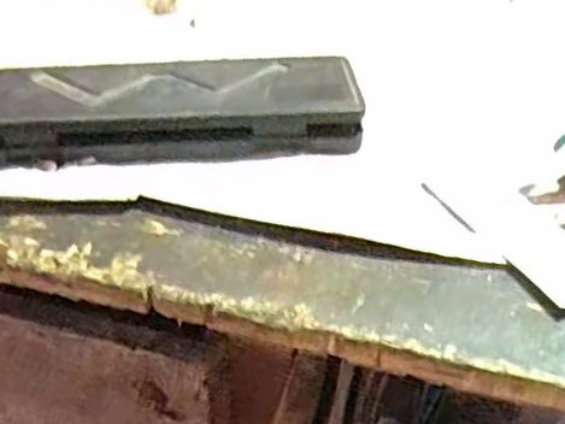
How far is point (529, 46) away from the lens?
1.696 ft

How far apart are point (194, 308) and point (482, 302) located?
131 millimetres

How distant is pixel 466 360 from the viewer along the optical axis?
0.33 m

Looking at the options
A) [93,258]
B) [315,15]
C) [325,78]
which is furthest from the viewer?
[315,15]

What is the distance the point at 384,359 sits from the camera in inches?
13.40

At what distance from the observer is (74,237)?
1.257 feet

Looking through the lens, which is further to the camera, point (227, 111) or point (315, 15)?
point (315, 15)

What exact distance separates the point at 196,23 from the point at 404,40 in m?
0.15

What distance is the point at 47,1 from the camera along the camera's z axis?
0.62 m

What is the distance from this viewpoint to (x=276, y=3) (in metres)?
0.58

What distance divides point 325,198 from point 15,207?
16.7 centimetres

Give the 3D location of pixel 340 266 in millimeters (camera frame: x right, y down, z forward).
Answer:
(27, 26, 369)

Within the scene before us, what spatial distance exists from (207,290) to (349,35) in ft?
0.88

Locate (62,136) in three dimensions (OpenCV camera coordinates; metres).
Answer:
(-0.124, -0.042, 0.420)

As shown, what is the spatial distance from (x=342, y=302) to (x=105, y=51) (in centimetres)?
29.4

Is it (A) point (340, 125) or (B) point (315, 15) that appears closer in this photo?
(A) point (340, 125)

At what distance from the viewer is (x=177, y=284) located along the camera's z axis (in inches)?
14.21

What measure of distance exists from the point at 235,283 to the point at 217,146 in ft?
0.33

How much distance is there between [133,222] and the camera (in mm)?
395

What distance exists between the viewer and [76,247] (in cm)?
37.8

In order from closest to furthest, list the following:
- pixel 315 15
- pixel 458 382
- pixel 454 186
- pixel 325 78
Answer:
pixel 458 382 → pixel 454 186 → pixel 325 78 → pixel 315 15

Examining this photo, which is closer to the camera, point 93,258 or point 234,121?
point 93,258

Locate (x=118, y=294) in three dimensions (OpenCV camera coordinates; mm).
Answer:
(-79, 40, 363)
